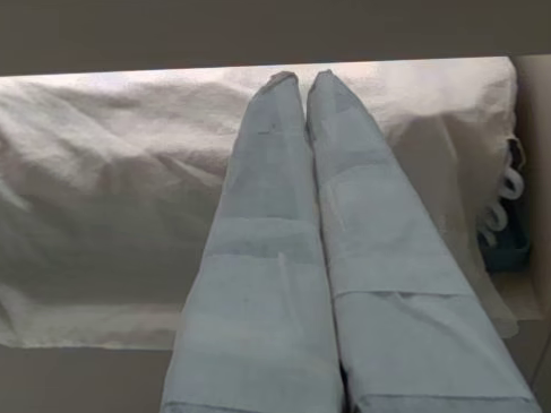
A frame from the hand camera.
- I want to know how far point (x=100, y=412) is from the camera. (in inches) Just the number.
= 40.4
- What's the spatial distance between point (x=132, y=113) and point (x=27, y=233)? (in inches) Just the number.
= 7.7
- I need the actual distance from point (x=189, y=44) to point (x=27, y=213), not the on-screen one. (in inches) Just the number.
= 15.7
- In this image, is point (x=189, y=44) over 52 in away from the camera?
= No
- Answer this for the image: point (x=132, y=113) closer to the camera than point (x=201, y=25)?
= No
- Would you say point (x=0, y=84) lies more than 80 in from where the camera is?
= No
